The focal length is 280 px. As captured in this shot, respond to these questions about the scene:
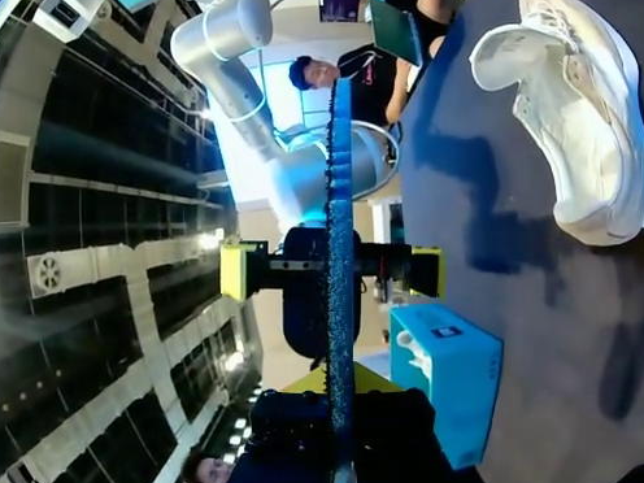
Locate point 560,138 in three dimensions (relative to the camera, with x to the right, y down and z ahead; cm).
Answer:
(21.1, -9.9, 16.4)

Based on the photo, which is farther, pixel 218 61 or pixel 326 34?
pixel 326 34

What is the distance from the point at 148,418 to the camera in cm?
318.8

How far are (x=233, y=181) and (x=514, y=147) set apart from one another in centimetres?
209.3

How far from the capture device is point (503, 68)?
15.3cm

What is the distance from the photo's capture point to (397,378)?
73.3cm

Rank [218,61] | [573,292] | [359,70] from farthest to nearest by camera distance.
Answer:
[359,70] → [218,61] → [573,292]

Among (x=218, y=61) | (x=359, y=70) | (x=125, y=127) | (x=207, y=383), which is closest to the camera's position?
(x=218, y=61)

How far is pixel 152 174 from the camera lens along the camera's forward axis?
423.5 centimetres

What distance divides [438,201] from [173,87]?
607.7 centimetres

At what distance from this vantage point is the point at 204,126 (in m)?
5.539

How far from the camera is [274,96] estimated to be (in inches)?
69.76

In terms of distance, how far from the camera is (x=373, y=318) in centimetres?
255.1

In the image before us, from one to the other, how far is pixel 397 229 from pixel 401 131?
101.2cm

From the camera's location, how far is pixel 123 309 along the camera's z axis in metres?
3.401

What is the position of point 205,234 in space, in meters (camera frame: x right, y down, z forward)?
(-2.569, -0.182, 5.693)

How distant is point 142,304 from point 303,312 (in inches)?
188.07

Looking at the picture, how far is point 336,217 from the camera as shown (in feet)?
0.246

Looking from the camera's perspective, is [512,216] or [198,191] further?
[198,191]

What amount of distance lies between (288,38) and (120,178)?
3.354 metres

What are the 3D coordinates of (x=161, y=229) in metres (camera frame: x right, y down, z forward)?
(-2.971, -0.265, 4.464)

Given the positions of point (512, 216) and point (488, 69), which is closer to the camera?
point (488, 69)

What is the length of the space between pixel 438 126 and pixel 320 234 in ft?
1.800
